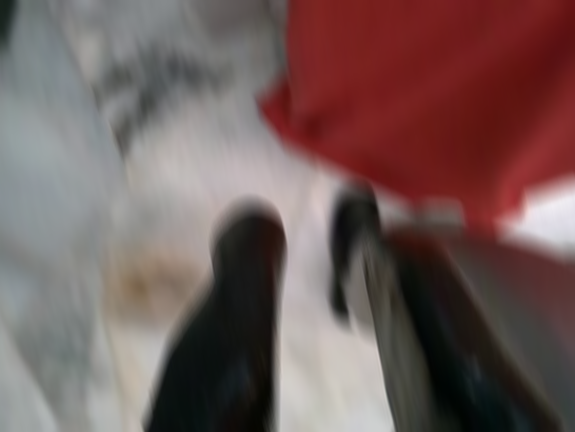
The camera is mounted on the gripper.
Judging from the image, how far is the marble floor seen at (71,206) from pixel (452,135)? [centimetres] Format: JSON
{"answer_cm": 53.4}
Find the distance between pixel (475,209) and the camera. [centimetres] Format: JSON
{"answer_cm": 47.4}
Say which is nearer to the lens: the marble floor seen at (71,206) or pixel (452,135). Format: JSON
{"answer": "pixel (452,135)"}
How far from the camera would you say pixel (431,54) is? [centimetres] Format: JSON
{"answer_cm": 26.2}
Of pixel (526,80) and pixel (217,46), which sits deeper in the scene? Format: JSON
{"answer": "pixel (217,46)"}
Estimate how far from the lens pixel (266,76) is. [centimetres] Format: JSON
{"answer_cm": 58.9}
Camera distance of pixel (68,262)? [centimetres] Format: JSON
{"answer_cm": 63.6}
